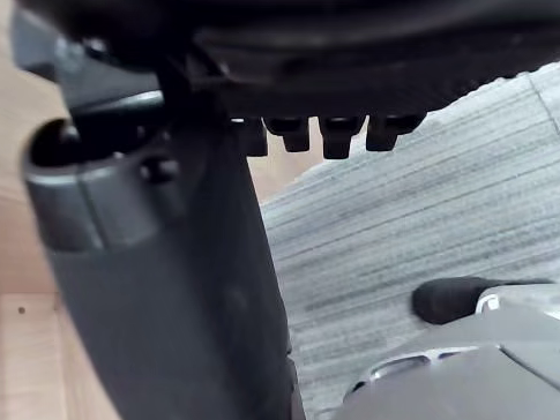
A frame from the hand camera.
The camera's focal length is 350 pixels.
| the spot at (226, 280) depth from viewpoint | 0.055 m |
| real distance the spot at (226, 280) to the spot at (418, 229) | 0.576 m |
| the spot at (184, 349)/the spot at (418, 229) closer to camera | The spot at (184, 349) |
| farther from camera (the spot at (5, 34) vs the spot at (383, 319)) | The spot at (383, 319) |
| the spot at (462, 373) depth estimate | 0.107 m |
| the spot at (537, 372) depth | 0.101 m |
